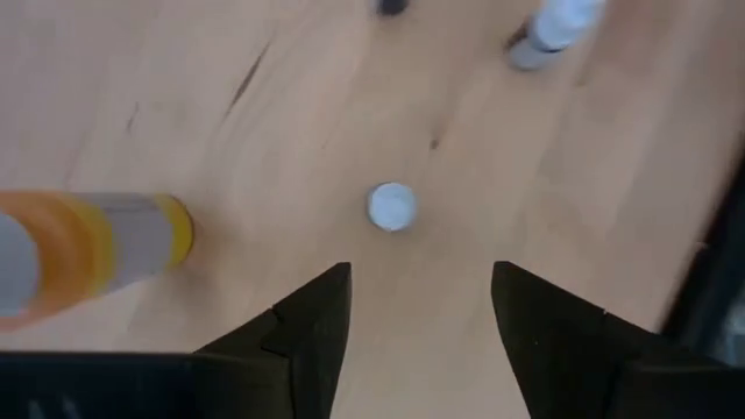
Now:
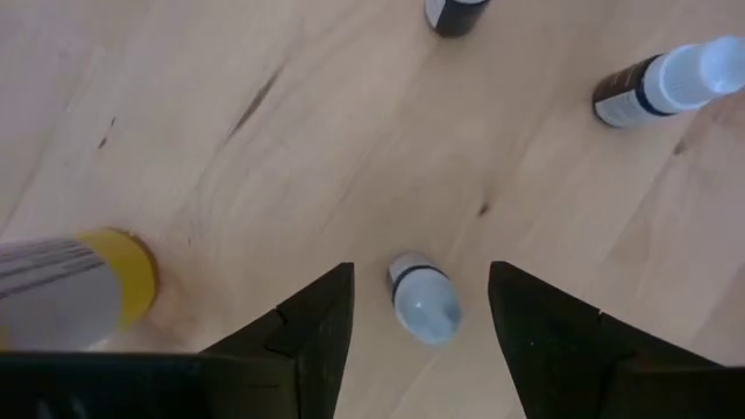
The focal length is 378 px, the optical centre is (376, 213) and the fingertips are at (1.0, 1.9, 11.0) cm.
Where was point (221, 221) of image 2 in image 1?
[231, 174]
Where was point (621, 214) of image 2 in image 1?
[538, 140]
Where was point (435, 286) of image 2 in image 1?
[405, 204]
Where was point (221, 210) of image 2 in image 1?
[229, 165]
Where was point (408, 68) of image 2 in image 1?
[359, 43]
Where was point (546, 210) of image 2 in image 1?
[482, 141]
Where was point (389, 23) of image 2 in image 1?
[340, 11]
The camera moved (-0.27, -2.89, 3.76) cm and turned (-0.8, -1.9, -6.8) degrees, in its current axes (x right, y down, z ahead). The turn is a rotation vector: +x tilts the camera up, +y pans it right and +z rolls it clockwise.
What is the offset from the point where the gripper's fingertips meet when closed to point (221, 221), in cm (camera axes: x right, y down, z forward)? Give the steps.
Match in image 1: (231, 174)
Lens distortion: small
Corrected for the turn = (231, 174) rotated by (0.8, 1.9, 6.8) degrees = (251, 153)
Parallax in y = 153 - 221 = -68 px
Pixels from centre = 153 - 213 = -60 px
Depth = (focal length * move down - pixels from centre * move ahead) / parallax = (378 * (-2.89) - (-60) * 3.76) / (-68) = (-1092.42 - (-225.6)) / (-68) = -866.82 / (-68) = 12.7 cm
Right of the camera = (x - centre x) * depth / focal length = (221 - 376) * 12.7 / 378 = -5.2 cm
Down from the camera = (y - centre y) * depth / focal length = (221 - 213) * 12.7 / 378 = 0.3 cm
From the fingertips = (right, down, depth) - fingertips = (-5.2, 0.3, 12.7) - (1.0, 1.9, 11.0) = (-6.2, -1.6, 1.7) cm
Between the fingers? no
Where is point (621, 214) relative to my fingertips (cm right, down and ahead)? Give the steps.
Match in image 1: (538, 140)
Lens distortion: small
Corrected for the turn = (538, 140) rotated by (0.8, 1.9, 6.8) degrees = (561, 154)
Parallax in x = 561 - 621 = -60 px
Pixels from centre = 561 - 376 = 185 px
Depth = (focal length * move right - pixels from centre * move ahead) / parallax = (378 * (-0.27) - 185 * 3.76) / (-60) = (-102.06 - 695.6) / (-60) = -797.66 / (-60) = 13.3 cm
Right of the camera = (x - centre x) * depth / focal length = (621 - 376) * 13.3 / 378 = 8.6 cm
Down from the camera = (y - centre y) * depth / focal length = (214 - 213) * 13.3 / 378 = 0.0 cm
From the fingertips = (right, down, depth) - fingertips = (8.6, 0.0, 13.3) - (1.0, 1.9, 11.0) = (7.6, -1.9, 2.3) cm
Between the fingers? no
